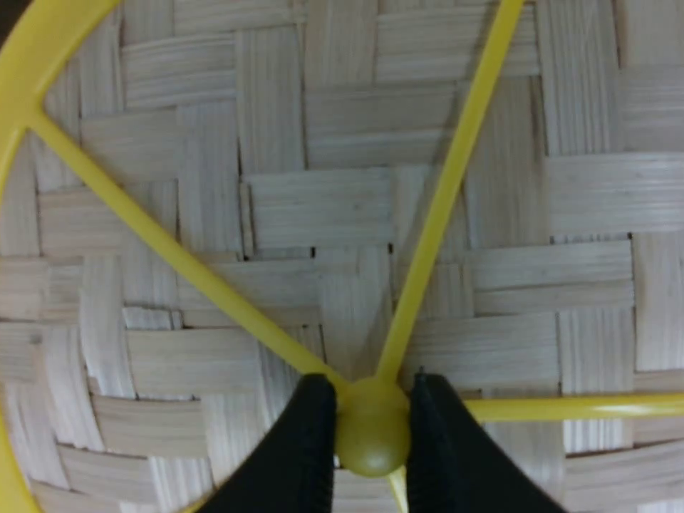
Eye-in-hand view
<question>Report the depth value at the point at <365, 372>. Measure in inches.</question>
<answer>4.5 inches.</answer>
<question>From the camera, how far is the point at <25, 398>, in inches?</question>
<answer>5.1 inches.</answer>
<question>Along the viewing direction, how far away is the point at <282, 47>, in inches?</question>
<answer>4.7 inches.</answer>
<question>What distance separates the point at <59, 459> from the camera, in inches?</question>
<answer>5.2 inches.</answer>
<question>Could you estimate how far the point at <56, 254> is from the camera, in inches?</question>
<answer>4.9 inches.</answer>
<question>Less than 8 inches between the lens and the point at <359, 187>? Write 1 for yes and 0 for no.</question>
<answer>1</answer>
